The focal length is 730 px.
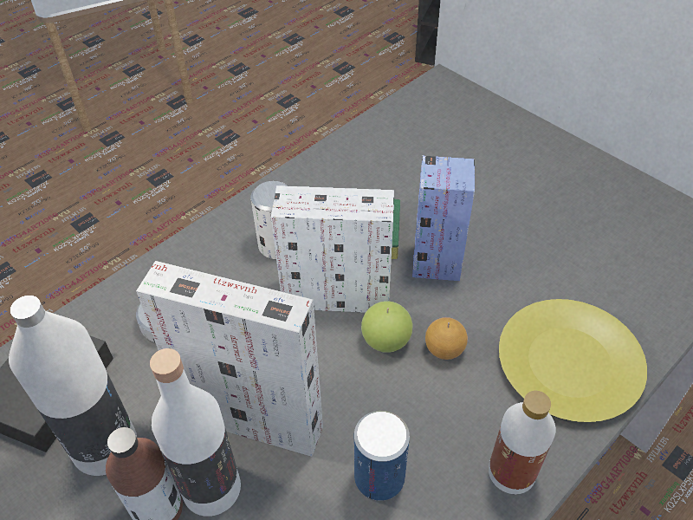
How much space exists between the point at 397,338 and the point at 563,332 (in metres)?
0.26

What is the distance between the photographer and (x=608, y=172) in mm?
1333

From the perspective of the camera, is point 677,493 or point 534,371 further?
point 677,493

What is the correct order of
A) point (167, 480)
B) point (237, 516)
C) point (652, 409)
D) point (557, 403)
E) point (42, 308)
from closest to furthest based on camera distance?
point (42, 308) < point (167, 480) < point (237, 516) < point (557, 403) < point (652, 409)

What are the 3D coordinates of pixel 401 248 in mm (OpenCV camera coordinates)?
(92, -20, 1220)

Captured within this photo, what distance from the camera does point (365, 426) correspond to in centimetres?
87.3

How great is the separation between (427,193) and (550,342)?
0.961 ft

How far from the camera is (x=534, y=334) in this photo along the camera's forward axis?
1.10 m

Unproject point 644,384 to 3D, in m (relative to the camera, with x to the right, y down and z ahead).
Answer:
(0.419, 0.174, 1.026)

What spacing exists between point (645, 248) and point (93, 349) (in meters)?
0.88

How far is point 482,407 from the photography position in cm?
102.4

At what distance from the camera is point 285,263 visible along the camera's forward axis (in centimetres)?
105.7

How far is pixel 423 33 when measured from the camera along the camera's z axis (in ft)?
9.25

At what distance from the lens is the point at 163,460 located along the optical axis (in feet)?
2.78

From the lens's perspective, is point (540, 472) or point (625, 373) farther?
point (625, 373)

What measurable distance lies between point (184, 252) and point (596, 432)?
695 mm

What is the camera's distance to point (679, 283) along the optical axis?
1.16 meters
